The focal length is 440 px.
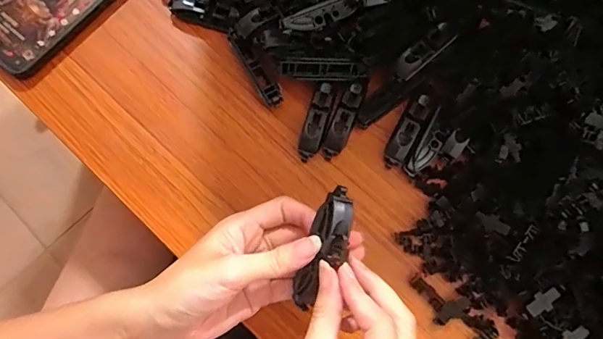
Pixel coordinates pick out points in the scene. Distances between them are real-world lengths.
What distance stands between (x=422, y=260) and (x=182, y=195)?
20.0cm

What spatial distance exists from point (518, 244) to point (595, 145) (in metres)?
0.089

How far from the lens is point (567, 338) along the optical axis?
0.326 meters

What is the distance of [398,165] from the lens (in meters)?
0.373

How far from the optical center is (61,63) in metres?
0.387

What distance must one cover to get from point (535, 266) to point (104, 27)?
0.409 meters

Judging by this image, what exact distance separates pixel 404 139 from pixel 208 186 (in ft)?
0.538

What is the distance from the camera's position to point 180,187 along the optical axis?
1.184 ft

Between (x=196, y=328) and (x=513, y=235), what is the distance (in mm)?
233

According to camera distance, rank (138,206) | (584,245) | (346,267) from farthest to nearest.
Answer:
(138,206)
(584,245)
(346,267)

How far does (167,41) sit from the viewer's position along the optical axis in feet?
1.306

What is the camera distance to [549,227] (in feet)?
1.071

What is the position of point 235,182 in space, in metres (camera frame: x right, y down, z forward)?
(-0.054, 0.010, 0.364)

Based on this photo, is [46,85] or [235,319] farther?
[46,85]

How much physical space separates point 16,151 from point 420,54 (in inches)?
38.72

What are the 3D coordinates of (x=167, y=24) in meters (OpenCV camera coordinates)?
(-0.121, -0.131, 0.401)

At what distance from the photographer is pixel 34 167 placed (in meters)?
1.004

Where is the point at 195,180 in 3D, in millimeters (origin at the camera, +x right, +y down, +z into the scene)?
(-87, 9, 362)

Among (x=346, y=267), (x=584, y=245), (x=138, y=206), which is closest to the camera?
(x=346, y=267)

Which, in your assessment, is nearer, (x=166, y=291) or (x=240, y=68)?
(x=166, y=291)

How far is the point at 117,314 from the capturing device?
0.266 m

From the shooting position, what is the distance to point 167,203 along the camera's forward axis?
35.8 centimetres

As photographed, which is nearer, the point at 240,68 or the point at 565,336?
the point at 565,336
